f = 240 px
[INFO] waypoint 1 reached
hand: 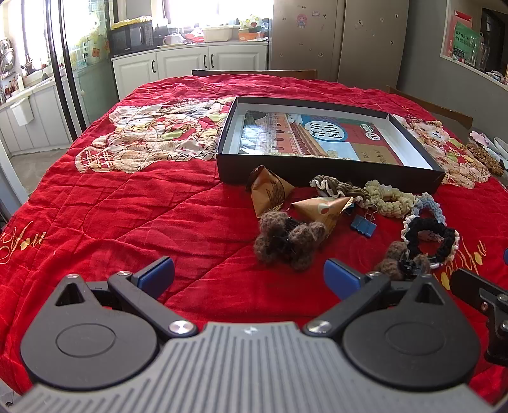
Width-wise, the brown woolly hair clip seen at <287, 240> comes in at 5.1 cm.
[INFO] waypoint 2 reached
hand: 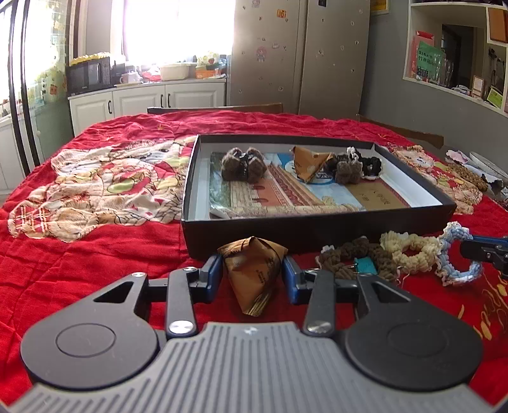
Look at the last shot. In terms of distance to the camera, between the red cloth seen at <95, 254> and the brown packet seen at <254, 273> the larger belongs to the red cloth.
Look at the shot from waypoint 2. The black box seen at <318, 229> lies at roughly 19.0 cm from the camera.
